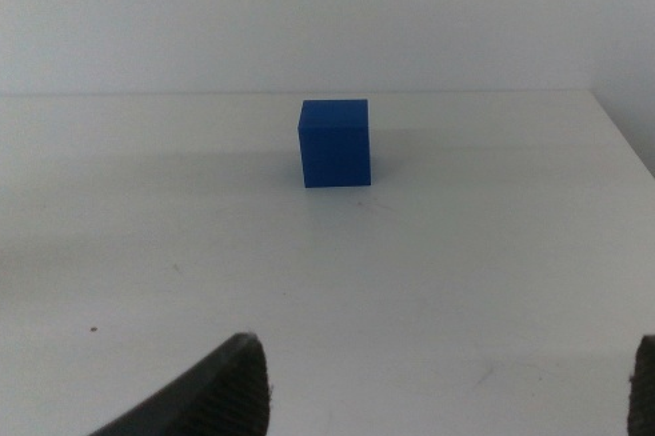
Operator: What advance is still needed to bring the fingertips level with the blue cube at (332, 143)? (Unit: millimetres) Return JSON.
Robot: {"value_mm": 339}
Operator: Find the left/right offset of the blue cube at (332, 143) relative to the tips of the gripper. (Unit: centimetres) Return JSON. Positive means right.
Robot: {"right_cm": -7.2}
